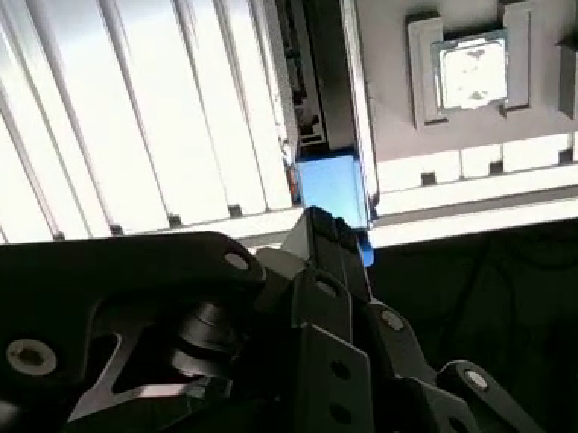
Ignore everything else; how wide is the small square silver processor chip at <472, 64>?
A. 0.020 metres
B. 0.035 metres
B
